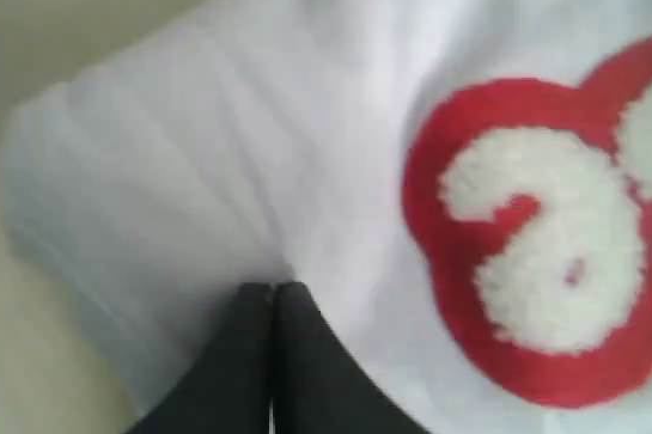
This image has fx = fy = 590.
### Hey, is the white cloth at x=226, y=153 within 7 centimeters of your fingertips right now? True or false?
true

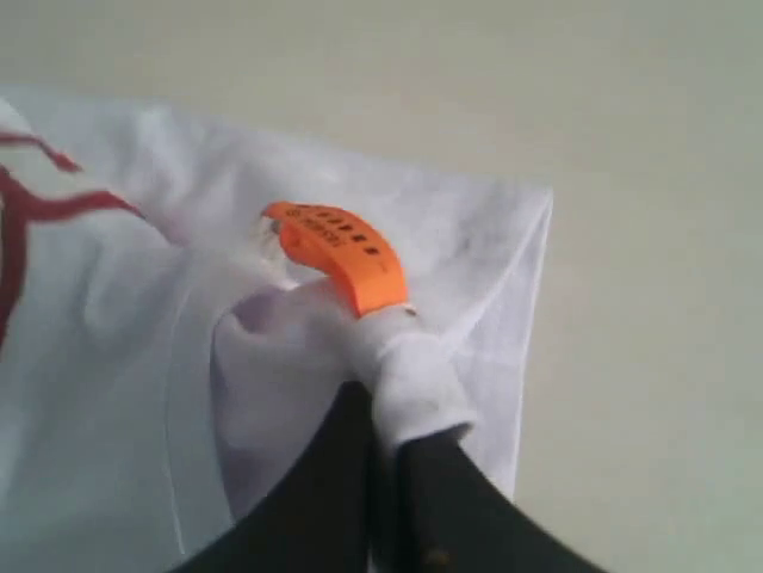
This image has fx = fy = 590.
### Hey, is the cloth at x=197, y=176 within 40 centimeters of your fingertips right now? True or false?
true

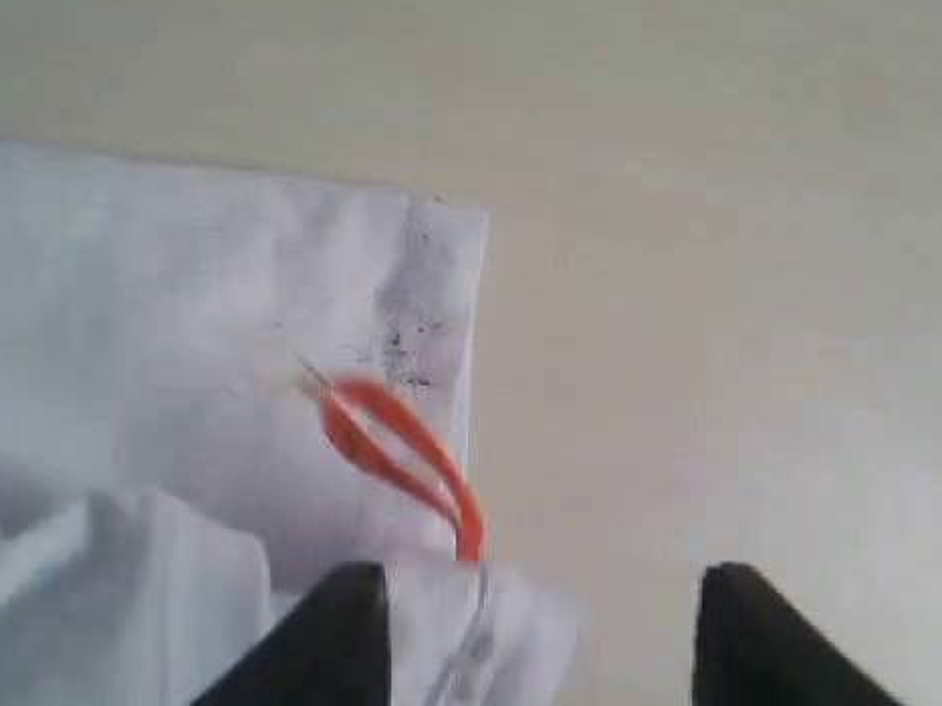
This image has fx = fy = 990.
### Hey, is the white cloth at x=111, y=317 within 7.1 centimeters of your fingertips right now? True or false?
false

